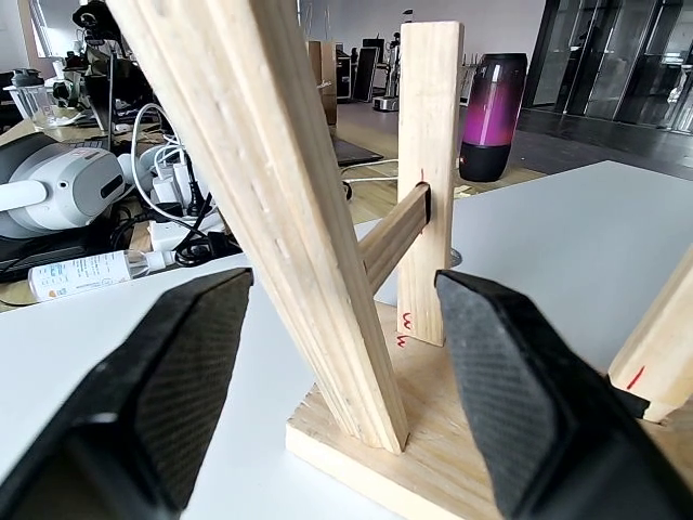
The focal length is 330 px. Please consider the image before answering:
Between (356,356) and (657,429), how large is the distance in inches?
7.31

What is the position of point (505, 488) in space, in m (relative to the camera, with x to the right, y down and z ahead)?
(0.031, 0.042, 0.063)

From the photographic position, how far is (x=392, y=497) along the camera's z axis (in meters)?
0.17

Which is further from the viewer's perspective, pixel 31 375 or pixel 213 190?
pixel 31 375

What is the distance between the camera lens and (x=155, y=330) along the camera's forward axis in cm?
6.2

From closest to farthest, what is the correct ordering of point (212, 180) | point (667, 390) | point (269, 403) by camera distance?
point (212, 180) < point (667, 390) < point (269, 403)

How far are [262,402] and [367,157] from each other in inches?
26.55

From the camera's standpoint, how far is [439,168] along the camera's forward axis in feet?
0.57

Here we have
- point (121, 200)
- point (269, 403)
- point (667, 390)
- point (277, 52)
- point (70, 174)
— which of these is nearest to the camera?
point (277, 52)

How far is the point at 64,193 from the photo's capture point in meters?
0.35

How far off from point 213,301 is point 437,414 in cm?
16.6

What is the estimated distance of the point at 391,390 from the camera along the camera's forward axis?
5.88 inches

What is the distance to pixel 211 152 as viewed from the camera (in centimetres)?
7.7

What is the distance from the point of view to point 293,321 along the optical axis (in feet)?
0.38

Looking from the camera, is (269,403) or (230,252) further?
(230,252)

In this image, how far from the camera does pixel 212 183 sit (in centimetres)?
8.6

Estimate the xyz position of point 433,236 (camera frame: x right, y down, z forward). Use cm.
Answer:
(5.2, -1.9, 19.0)

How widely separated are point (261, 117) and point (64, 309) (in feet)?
1.13

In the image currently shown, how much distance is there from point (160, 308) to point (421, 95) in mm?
158

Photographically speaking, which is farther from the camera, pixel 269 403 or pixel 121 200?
pixel 121 200

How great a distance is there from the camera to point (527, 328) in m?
0.06

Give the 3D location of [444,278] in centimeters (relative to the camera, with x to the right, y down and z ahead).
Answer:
(2.9, 0.3, 9.3)

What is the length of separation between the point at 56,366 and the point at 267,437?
7.00 inches
